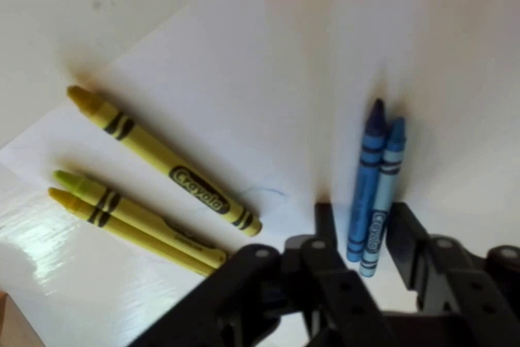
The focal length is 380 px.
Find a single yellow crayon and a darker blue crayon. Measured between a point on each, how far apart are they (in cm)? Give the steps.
Single yellow crayon: pixel (159, 157), depth ≈ 13.6 cm
Darker blue crayon: pixel (365, 191), depth ≈ 15.4 cm
Gap across the image ≈ 7.8 cm
Depth gap = 15.4 − 13.6 = 1.8 cm
Straight-line distance = √(gap across the image² + depth gap²) = √(7.8² + 1.8²) = 8.0 cm
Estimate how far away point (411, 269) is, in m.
0.141
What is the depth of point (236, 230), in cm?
17.3
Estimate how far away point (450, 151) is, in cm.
15.3
